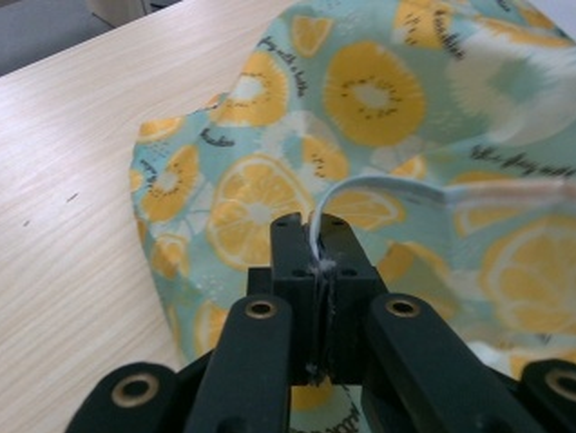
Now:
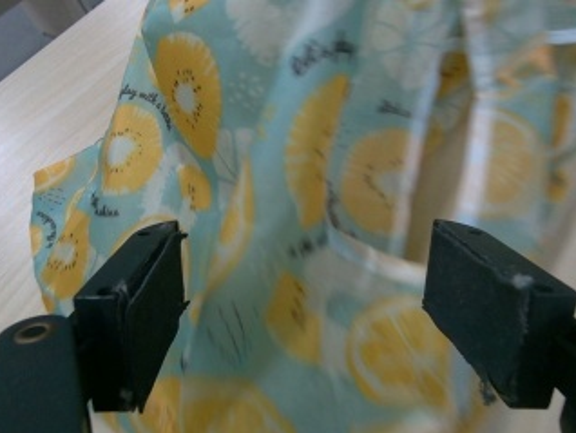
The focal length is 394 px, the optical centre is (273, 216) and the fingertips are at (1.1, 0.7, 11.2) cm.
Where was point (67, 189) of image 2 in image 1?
[174, 143]
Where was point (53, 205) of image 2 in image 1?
[157, 157]
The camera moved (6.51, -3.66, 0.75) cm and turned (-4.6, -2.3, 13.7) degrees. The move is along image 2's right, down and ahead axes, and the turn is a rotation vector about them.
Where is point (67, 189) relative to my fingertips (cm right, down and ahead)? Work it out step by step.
In image 1: (174, 143)
Lens distortion: small
Corrected for the turn = (174, 143) rotated by (4.6, 2.3, -13.7) degrees = (171, 135)
Disparity in x = 171 - 67 = 104 px
Pixels from centre = 171 - 273 = -102 px
Depth = (focal length * move right - pixels from centre * move ahead) / disparity = (394 * 6.51 - (-102) * 0.75) / 104 = (2564.94 - (-76.5)) / 104 = 2641.44 / 104 = 25.4 cm
Right of the camera = (x - centre x) * depth / focal length = (67 - 273) * 25.4 / 394 = -13.3 cm
Down from the camera = (y - centre y) * depth / focal length = (189 - 216) * 25.4 / 394 = -1.7 cm
From the fingertips = (right, down, depth) - fingertips = (-13.3, -1.7, 25.4) - (1.1, 0.7, 11.2) = (-14.4, -2.4, 14.2) cm
Between the fingers? no
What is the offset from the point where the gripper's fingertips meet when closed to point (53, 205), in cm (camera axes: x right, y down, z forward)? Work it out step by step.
In image 1: (157, 157)
Lens distortion: small
Corrected for the turn = (157, 157) rotated by (4.6, 2.3, -13.7) degrees = (158, 153)
Disparity in x = 158 - 53 = 105 px
Pixels from centre = 158 - 273 = -115 px
Depth = (focal length * move right - pixels from centre * move ahead) / disparity = (394 * 6.51 - (-115) * 0.75) / 105 = (2564.94 - (-86.25)) / 105 = 2651.19 / 105 = 25.2 cm
Right of the camera = (x - centre x) * depth / focal length = (53 - 273) * 25.2 / 394 = -14.1 cm
Down from the camera = (y - centre y) * depth / focal length = (205 - 216) * 25.2 / 394 = -0.7 cm
From the fingertips = (right, down, depth) - fingertips = (-14.1, -0.7, 25.2) - (1.1, 0.7, 11.2) = (-15.2, -1.4, 14.0) cm
Between the fingers? no
